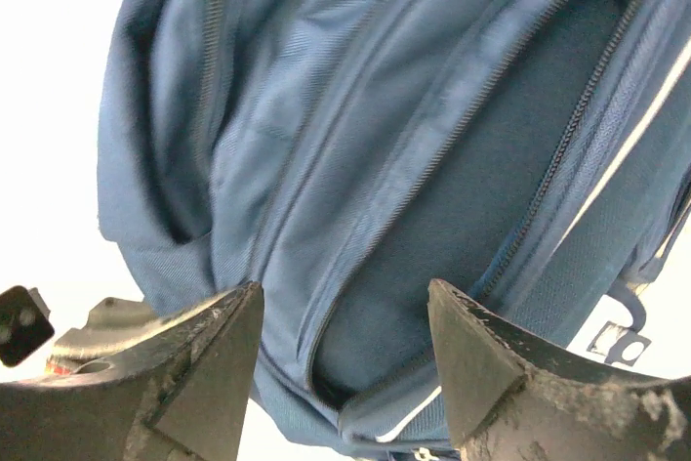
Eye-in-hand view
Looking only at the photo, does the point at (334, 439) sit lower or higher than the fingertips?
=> Lower
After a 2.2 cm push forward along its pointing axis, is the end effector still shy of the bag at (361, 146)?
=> Yes
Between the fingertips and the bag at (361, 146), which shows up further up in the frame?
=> The bag at (361, 146)
